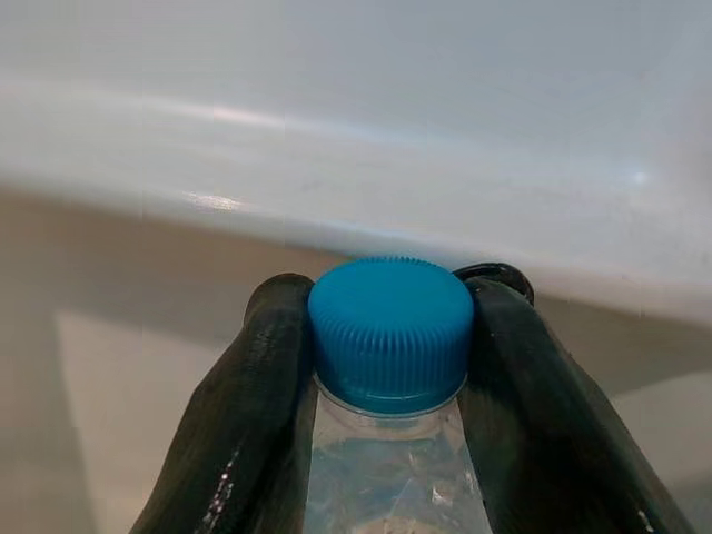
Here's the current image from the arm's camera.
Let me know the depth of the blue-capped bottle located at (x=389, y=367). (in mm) Approximately 73 mm.
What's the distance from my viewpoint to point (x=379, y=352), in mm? It's roughly 72 mm from the lens.
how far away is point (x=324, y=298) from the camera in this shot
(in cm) I'd say 8.1 cm.
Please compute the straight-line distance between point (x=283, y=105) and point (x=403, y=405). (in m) Estimated: 0.093 m.
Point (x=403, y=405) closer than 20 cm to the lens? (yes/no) Yes.
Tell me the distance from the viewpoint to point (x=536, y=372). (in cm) I'd estimate 6.4 cm.
